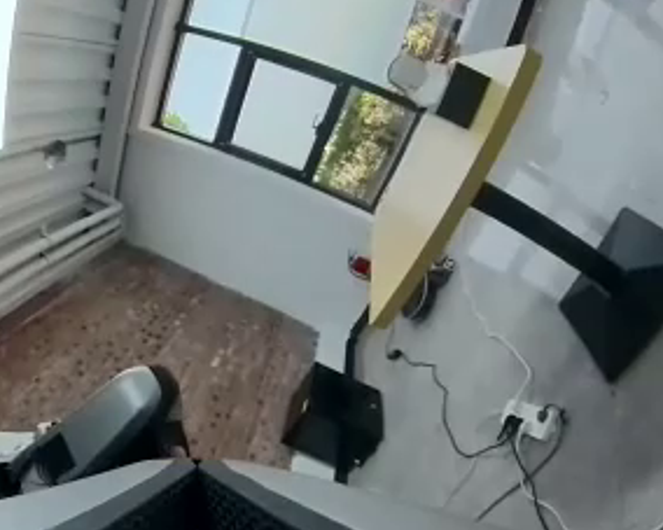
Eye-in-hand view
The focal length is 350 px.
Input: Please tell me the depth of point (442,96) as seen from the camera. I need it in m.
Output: Roughly 0.67 m.
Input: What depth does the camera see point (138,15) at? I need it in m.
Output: About 2.10 m from the camera.
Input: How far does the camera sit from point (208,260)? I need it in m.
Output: The camera is 3.07 m from point (208,260).
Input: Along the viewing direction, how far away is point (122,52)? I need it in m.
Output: Its depth is about 2.21 m.
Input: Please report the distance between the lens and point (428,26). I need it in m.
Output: That's 2.54 m.
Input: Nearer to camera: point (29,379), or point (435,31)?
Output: Point (29,379), by the look of it.
